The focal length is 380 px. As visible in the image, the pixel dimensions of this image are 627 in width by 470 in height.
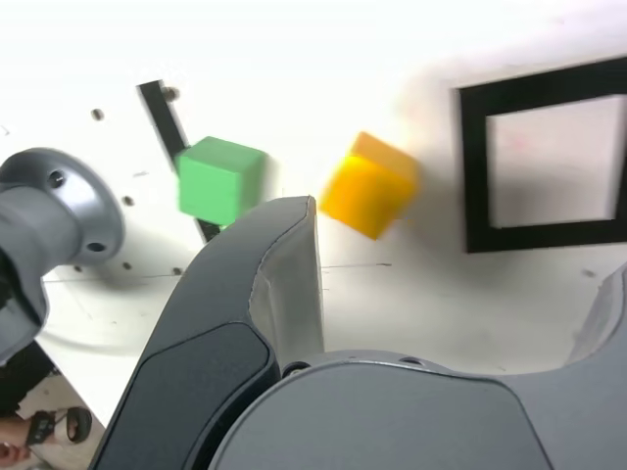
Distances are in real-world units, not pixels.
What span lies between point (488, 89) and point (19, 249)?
0.30 metres

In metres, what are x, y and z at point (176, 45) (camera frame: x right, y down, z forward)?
(-0.079, -0.113, 0.225)

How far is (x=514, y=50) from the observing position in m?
0.19

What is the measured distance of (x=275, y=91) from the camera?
0.23 metres

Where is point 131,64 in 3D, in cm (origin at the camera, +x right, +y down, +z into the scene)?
(-11.2, -10.8, 23.8)

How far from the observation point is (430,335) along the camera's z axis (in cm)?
29.6

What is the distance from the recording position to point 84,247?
0.30 meters

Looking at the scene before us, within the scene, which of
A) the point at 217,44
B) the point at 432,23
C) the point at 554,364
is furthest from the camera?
the point at 554,364

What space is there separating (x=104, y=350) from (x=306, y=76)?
0.37m

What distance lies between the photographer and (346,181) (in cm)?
20.2

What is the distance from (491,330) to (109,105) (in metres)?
0.31

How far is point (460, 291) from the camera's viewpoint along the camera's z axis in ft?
0.88

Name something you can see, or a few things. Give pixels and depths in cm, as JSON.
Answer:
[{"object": "green cube", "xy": [218, 180], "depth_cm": 21.9}, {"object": "yellow cube", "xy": [369, 187], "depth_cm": 20.0}]

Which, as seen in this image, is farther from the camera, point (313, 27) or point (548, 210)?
point (548, 210)

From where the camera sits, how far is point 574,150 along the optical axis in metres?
0.20

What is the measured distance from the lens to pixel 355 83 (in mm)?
214

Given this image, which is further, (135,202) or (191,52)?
(135,202)

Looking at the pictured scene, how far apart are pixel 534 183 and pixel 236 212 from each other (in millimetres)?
175
